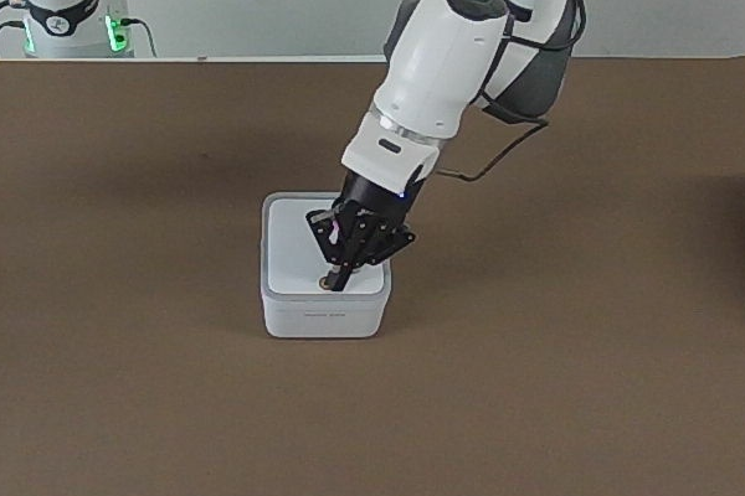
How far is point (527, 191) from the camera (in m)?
1.101
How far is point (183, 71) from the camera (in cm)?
122.7
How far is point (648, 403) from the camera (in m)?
0.911
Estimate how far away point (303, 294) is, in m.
0.860
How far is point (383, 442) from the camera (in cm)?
87.9
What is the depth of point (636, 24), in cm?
204.8
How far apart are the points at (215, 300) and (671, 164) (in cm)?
69.9
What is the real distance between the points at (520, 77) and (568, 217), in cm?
38.7
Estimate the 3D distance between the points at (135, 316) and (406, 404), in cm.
35.4
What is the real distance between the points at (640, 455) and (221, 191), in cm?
62.8
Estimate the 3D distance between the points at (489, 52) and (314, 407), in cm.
46.3
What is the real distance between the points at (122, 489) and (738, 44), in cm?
205.9
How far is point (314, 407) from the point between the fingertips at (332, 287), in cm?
15.4
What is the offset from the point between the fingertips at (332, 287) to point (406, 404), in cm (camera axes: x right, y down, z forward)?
9.0, 14.5, 4.5
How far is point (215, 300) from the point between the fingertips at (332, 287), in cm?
19.4
